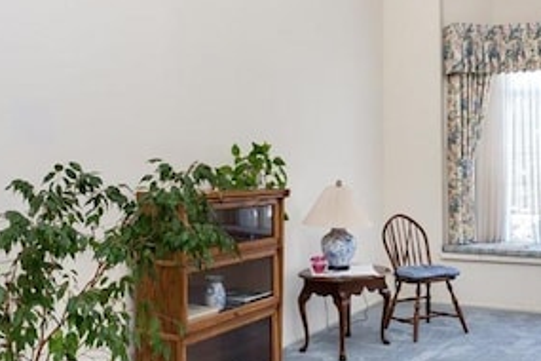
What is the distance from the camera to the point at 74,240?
2321 mm

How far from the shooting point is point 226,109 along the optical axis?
13.5 feet

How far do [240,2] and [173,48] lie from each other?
0.72 m

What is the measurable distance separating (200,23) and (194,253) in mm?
1622

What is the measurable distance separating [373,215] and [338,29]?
1.70m

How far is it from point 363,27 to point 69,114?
3284 mm

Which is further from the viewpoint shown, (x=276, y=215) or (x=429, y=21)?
(x=429, y=21)

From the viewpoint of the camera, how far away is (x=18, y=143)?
2.94 m

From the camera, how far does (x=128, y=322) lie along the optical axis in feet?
9.94

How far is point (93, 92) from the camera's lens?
326 centimetres

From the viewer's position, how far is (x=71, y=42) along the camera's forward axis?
3.15 m

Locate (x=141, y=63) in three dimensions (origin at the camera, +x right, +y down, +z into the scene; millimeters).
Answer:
(-651, -603, 3513)

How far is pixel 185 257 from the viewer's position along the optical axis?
3.26 m

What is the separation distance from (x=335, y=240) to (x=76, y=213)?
220 centimetres

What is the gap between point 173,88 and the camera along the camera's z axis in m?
3.71

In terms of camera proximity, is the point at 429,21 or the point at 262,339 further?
the point at 429,21

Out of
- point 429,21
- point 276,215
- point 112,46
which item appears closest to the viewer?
point 112,46

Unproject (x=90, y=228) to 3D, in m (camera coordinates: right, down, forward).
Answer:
(-0.84, 0.23, 3.28)

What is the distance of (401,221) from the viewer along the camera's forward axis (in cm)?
601

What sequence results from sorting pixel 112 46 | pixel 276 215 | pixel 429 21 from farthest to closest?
pixel 429 21
pixel 276 215
pixel 112 46

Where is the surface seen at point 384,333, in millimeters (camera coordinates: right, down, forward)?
(843, 1120, 4800)

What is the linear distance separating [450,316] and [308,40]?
8.14ft
